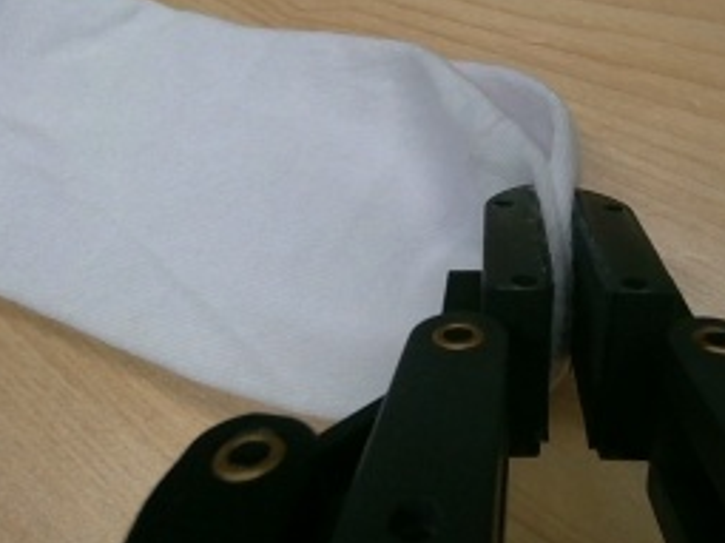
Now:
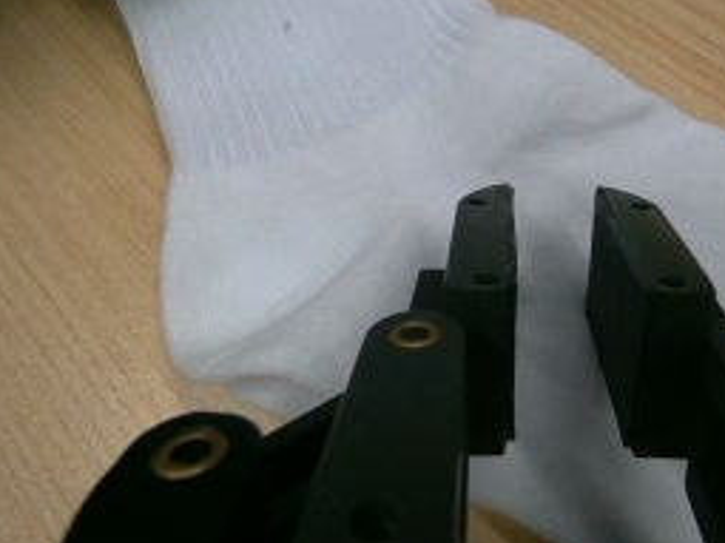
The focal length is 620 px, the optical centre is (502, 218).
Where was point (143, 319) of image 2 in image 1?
out of view
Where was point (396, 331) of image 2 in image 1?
on the gripper
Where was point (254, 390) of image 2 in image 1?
out of view
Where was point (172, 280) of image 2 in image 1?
out of view
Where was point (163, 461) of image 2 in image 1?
on the gripper
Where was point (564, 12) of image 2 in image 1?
out of view
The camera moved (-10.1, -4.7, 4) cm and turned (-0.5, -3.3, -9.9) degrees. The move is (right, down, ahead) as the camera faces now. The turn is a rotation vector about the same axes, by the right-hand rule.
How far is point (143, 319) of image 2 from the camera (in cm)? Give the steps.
Same point in image 1: out of view, so can't triangulate
Depth by eye ≈ 11.6 cm
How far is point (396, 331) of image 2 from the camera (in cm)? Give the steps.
Same point in image 1: it moves with the camera, so can't triangulate
Depth by eye ≈ 6.7 cm
